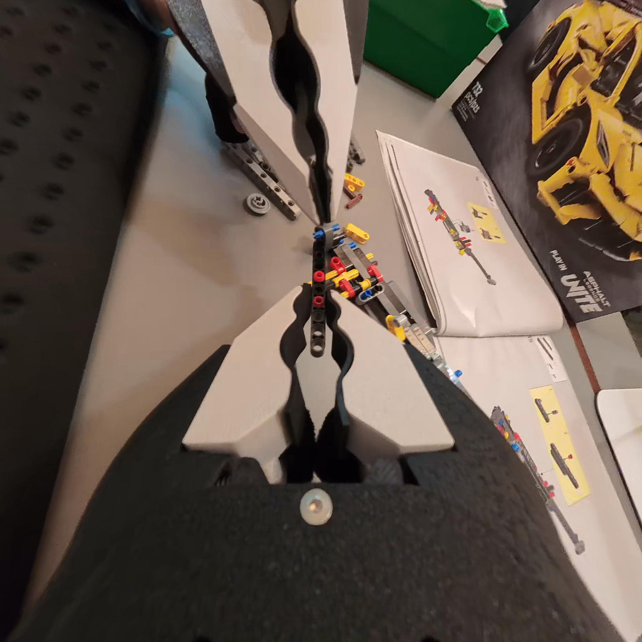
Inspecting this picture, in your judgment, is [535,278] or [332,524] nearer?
[332,524]

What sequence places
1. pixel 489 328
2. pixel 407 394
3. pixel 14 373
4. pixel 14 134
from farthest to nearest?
pixel 489 328 > pixel 14 134 > pixel 14 373 > pixel 407 394

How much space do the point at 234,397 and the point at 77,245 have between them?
13.8 cm

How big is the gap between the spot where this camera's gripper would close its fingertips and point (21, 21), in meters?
0.253

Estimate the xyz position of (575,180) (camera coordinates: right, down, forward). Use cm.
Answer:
(31.5, -17.4, 33.3)

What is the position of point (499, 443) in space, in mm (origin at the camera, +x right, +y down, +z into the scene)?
(43, 29, 64)

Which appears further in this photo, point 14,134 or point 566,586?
point 14,134

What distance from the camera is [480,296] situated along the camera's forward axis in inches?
11.08

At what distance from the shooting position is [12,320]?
4.71 inches

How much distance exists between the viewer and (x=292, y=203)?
0.228 meters

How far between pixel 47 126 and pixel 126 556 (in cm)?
22.3

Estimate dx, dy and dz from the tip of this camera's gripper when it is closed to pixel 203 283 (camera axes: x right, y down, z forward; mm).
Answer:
(-78, -10, 29)

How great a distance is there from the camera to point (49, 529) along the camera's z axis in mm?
117

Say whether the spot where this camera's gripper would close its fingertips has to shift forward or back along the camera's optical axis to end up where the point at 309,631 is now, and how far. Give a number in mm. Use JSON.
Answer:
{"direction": "back", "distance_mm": 115}

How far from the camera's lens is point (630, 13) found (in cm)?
27.5

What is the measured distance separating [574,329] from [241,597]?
0.481 meters

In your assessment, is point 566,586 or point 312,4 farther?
point 312,4

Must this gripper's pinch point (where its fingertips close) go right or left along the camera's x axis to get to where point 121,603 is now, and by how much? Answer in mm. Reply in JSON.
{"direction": "left", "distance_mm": 28}

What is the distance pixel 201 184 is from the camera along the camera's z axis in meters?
0.206

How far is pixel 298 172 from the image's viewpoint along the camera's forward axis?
134 mm

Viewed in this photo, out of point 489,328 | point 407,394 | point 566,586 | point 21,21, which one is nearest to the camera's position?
point 566,586

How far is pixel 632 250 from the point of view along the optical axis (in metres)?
0.306

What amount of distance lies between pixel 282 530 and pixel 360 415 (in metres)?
0.032

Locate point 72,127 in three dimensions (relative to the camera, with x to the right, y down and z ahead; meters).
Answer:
(-0.147, -0.114, 0.159)

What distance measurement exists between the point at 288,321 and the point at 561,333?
401 mm

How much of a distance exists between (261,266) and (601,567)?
1.270 feet

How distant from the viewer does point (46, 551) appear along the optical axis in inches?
4.50
